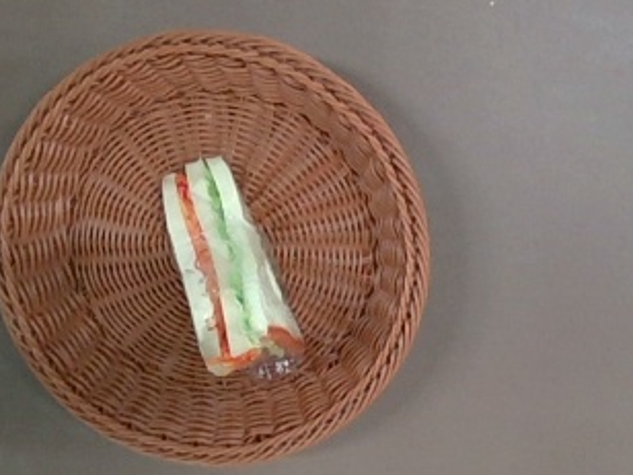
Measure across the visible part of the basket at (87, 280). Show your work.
Real span: about 29.1 cm
Edges: (209, 33), (209, 463)
Span in pixels = 463 - 33 = 430 px
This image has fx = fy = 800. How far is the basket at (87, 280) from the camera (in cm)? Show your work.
Distance from the camera = focal length * real span / span in pixels = 800 * 29.1 / 430 = 54.1 cm
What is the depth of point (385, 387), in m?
0.545
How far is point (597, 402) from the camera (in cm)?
60.8
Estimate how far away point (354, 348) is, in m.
0.570
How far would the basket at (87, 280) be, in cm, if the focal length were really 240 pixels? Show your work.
Distance from the camera = focal length * real span / span in pixels = 240 * 29.1 / 430 = 16.2 cm
